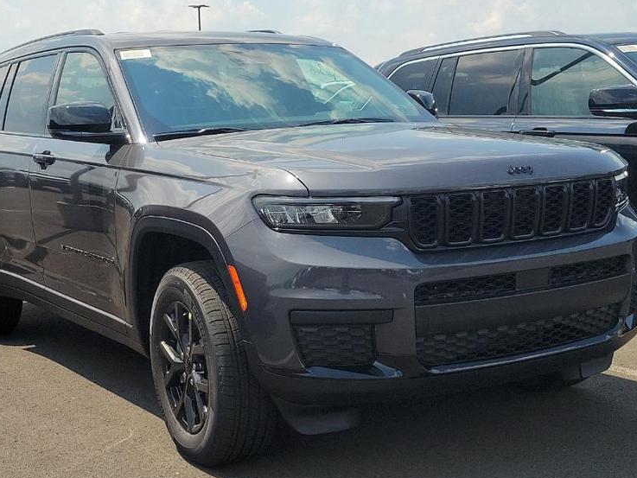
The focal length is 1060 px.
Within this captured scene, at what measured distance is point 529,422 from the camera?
476 centimetres

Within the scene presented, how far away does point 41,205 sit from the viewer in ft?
18.1

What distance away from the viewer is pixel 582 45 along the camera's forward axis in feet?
23.6

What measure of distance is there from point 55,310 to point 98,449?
1.30m

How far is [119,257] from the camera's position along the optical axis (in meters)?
4.75

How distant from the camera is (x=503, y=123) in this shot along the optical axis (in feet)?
24.9

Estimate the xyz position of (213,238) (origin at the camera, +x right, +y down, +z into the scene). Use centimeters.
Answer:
(-40, 0, 402)

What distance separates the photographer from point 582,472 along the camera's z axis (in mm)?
4112

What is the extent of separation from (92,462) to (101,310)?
911 millimetres

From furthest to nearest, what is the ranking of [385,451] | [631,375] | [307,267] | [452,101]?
[452,101]
[631,375]
[385,451]
[307,267]

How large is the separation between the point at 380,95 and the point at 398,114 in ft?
0.81

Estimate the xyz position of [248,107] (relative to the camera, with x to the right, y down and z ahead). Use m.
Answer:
(-0.34, -0.63, 5.10)

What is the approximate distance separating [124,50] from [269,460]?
85.7 inches

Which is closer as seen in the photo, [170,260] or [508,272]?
[508,272]

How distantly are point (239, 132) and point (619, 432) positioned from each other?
2.12 metres

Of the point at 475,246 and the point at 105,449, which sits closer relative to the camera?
the point at 475,246

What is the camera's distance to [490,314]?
383 centimetres

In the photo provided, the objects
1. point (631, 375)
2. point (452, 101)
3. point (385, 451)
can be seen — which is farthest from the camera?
point (452, 101)

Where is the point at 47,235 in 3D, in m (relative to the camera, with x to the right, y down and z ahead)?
(-1.40, -0.02, 5.50)

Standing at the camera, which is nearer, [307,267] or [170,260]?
[307,267]

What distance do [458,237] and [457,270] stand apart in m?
0.15

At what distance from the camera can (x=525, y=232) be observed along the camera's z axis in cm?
401

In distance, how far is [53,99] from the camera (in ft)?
18.9
